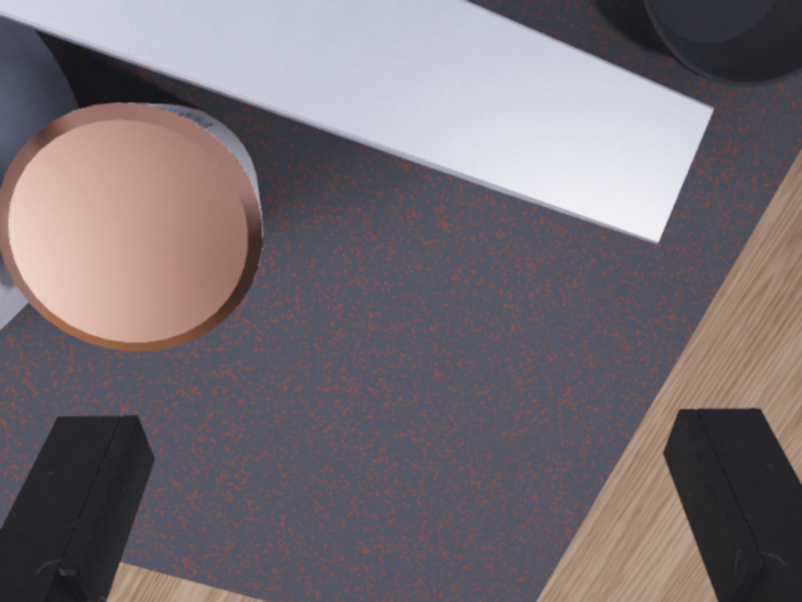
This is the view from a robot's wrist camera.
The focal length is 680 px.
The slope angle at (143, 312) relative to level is 0°.
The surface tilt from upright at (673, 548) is 90°.
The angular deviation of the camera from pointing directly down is 20°.
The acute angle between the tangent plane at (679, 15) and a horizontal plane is 0°.
